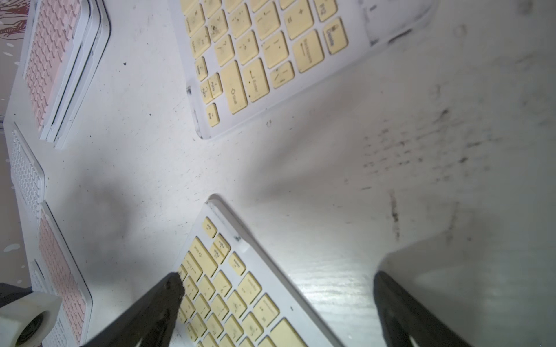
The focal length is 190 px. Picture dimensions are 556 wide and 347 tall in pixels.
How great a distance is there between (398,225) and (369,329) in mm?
53

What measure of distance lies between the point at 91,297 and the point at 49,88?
0.945ft

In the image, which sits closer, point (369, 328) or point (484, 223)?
point (484, 223)

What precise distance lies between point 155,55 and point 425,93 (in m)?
0.209

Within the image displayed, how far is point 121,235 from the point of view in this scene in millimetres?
230

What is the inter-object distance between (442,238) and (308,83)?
0.092 m

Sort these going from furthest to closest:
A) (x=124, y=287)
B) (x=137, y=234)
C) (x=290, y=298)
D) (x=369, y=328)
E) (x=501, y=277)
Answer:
(x=124, y=287), (x=137, y=234), (x=290, y=298), (x=369, y=328), (x=501, y=277)

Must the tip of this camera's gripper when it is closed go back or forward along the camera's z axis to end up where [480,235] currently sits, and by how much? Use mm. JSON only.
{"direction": "back", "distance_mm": 19}

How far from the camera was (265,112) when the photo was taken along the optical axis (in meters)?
0.123

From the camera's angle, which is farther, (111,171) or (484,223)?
(111,171)

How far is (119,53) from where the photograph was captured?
0.209 m

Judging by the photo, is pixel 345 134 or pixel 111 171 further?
pixel 111 171

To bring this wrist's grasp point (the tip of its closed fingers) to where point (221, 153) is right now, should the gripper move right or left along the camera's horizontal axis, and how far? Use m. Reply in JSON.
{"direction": "left", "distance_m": 0.041}

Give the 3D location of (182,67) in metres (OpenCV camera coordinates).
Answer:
(-0.078, -0.080, 0.160)

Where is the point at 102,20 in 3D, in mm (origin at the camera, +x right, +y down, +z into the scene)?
(-187, -151, 209)

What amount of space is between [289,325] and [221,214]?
82 mm

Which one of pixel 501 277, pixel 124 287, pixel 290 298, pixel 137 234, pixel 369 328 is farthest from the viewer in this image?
pixel 124 287

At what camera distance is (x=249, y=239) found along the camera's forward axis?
0.136 meters

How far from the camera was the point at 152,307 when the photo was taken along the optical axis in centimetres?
7.5

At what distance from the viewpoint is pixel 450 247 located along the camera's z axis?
0.081m

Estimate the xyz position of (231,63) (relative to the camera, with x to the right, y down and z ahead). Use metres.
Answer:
(-0.030, -0.067, 0.131)

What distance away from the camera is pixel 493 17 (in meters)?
0.072

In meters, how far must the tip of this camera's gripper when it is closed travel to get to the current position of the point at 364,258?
0.045

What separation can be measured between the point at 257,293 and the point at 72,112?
34.7 centimetres

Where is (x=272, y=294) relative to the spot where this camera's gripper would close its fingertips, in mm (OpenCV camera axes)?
(-4, 25, 33)

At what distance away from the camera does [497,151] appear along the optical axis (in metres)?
0.073

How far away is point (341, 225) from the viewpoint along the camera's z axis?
0.338ft
